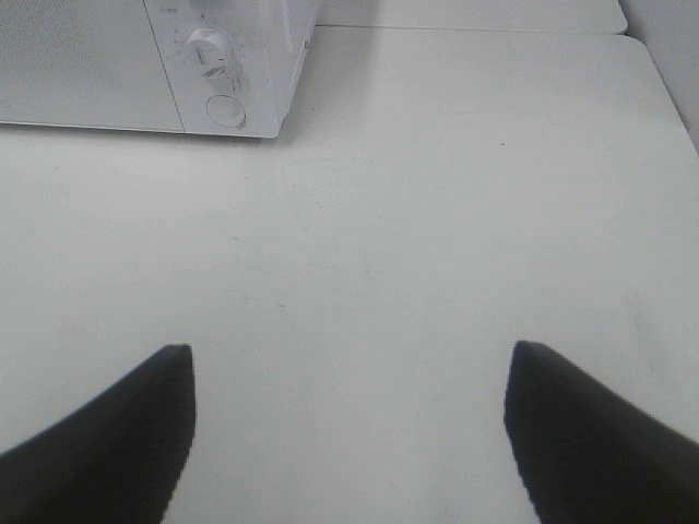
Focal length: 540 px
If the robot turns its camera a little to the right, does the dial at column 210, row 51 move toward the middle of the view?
no
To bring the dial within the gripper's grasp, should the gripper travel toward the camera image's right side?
no
